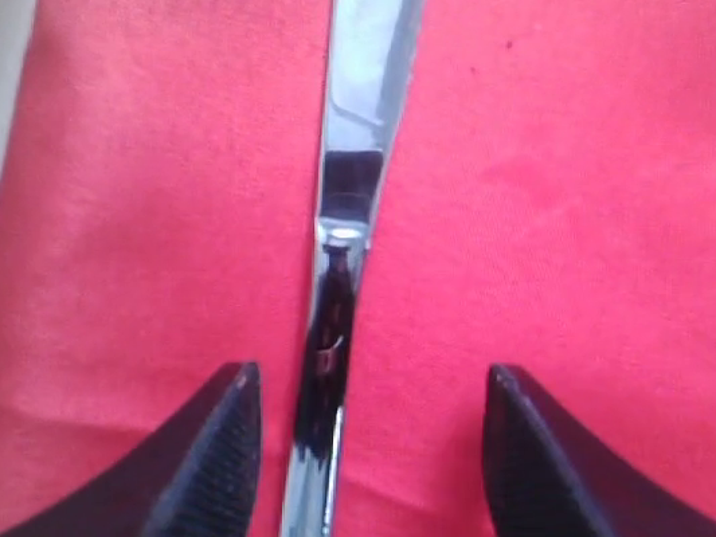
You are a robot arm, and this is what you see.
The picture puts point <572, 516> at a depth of 77 mm.
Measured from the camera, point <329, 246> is 128 mm away.
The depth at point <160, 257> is 131 mm.
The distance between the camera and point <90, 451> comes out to 138 mm.
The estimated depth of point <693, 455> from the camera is 129 mm.
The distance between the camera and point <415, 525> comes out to 135 mm.
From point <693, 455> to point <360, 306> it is 70 mm.
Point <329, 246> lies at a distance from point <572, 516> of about 67 mm.
